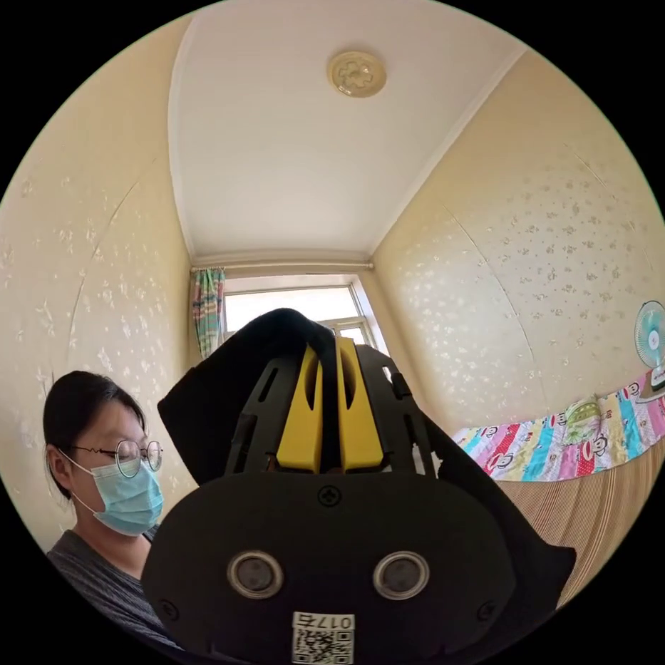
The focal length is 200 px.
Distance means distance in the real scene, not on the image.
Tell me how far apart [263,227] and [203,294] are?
95.7 centimetres

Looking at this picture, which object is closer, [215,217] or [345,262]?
[215,217]

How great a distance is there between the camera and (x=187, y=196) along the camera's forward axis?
4.135 feet

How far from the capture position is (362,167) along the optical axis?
5.115 feet

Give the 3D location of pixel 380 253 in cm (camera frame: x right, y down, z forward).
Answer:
(68.5, -113.2, 270.3)

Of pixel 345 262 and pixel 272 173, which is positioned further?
pixel 345 262

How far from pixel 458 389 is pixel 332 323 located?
5.325 feet

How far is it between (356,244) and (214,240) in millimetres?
1806

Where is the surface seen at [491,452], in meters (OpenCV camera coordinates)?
(1.148, 0.841, 0.999)

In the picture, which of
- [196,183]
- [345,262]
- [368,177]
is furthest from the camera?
[345,262]

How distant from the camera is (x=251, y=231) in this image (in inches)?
76.44

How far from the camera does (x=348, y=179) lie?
65.70 inches

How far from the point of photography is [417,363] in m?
2.288

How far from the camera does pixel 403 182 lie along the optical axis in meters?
1.791

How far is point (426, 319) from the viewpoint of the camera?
212.5 centimetres

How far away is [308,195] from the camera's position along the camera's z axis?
1.752 m

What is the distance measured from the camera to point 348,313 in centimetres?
270.5

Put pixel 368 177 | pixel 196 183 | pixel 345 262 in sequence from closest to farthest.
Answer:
1. pixel 196 183
2. pixel 368 177
3. pixel 345 262

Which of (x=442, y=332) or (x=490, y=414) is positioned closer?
(x=490, y=414)

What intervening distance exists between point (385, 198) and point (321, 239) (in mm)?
925

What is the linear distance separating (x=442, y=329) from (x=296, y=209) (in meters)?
1.989

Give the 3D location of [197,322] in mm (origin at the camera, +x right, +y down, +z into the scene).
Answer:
(-1301, -109, 1675)

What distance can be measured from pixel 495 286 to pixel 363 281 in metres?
1.704
